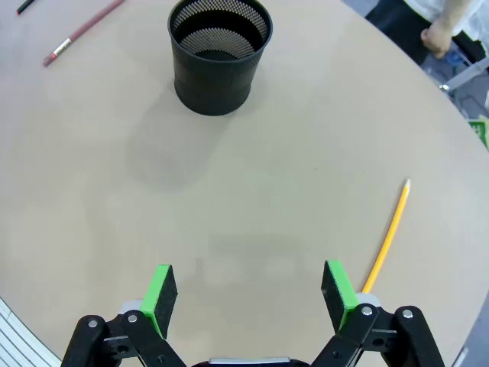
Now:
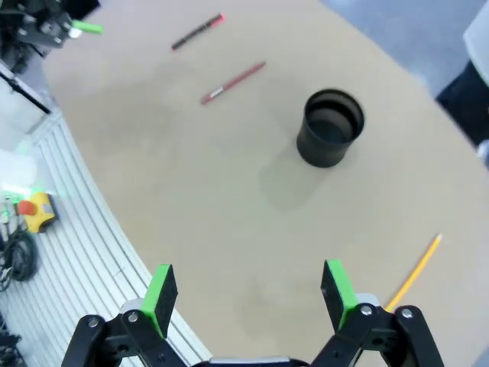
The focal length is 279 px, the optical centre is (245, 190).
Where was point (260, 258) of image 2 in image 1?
[155, 271]
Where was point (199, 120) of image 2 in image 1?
[41, 90]
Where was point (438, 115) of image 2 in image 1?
[371, 29]
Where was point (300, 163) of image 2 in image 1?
[187, 113]
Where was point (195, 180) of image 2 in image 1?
[44, 176]
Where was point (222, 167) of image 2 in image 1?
[75, 147]
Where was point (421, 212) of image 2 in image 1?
[377, 152]
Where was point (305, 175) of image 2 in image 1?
[196, 130]
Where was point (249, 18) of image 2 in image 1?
out of view
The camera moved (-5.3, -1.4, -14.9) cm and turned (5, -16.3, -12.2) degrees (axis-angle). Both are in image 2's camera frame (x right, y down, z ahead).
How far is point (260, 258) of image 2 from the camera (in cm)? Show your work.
In image 1: (155, 271)
Lens distortion: too large to triangulate
Depth by eye ≈ 41.0 cm
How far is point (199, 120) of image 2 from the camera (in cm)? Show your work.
In image 1: (41, 90)
Lens distortion: too large to triangulate
Depth by eye ≈ 46.7 cm
